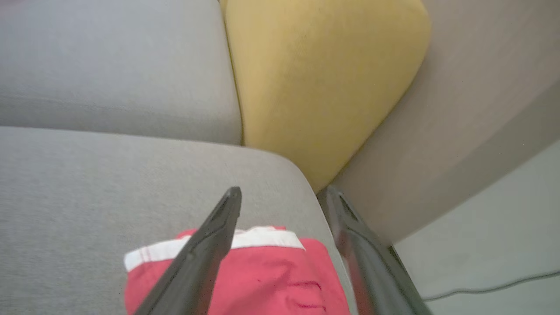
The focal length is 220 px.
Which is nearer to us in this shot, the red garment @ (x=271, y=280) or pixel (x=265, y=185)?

the red garment @ (x=271, y=280)

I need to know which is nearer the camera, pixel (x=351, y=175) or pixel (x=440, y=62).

pixel (x=440, y=62)

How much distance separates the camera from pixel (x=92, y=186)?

around 257 mm

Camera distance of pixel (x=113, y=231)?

around 231 mm

